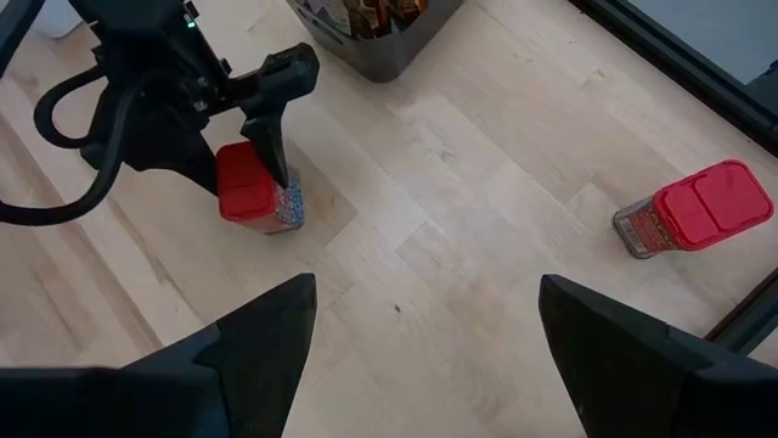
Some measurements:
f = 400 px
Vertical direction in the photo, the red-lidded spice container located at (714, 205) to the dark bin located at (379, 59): up.
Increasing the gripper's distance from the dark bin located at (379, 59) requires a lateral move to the right.
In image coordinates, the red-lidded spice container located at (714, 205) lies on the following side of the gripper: right.
